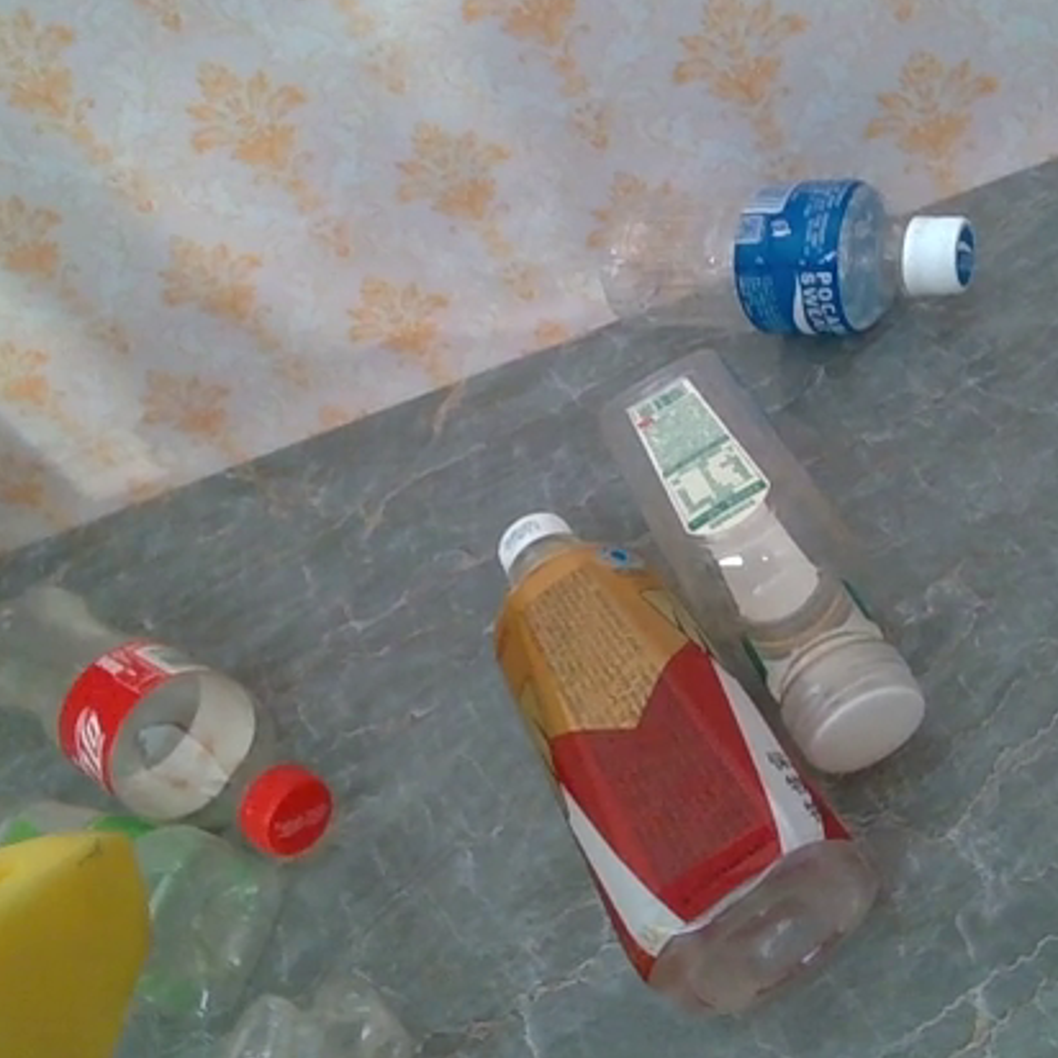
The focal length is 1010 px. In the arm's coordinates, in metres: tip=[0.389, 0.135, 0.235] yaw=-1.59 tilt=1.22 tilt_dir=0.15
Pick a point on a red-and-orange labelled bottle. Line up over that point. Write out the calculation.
Red-and-orange labelled bottle: pixel (666, 766)
Where the gripper would land: below the image
Error right in the image ≈ -0.060 m
Error up in the image ≈ 0.093 m
Image right, in the arm's axes = (cos(yaw), sin(yaw)) = (cos(-1.59), sin(-1.59)) = (-0.019, -1.000)
Image up, in the arm's axes = (-sin(yaw), cos(yaw)) = (1.000, -0.019)
Move = error right · image right + error up · image up = -0.060 · (-0.019, -1.000) + 0.093 · (1.000, -0.019) = (0.094, 0.058) m
Goal = tip + move = (0.389, 0.135) + (0.094, 0.058) = (0.483, 0.193) m
Distance to move = √(0.094² + 0.058²) = 0.110 m
Lined up already (within 0.02 m)? 0.110 ≥ 0.02, so no
